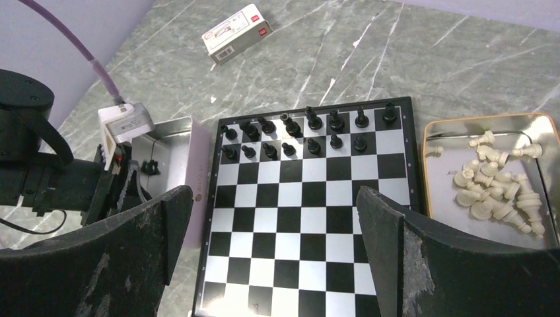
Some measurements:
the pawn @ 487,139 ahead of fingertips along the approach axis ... 14.4 centimeters.
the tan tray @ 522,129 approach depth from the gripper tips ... 14.6 centimeters.
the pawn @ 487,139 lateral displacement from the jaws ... Right: 23.6 centimeters.
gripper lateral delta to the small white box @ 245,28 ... Left: 6.2 centimeters.
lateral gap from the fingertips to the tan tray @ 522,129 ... Right: 26.8 centimeters.
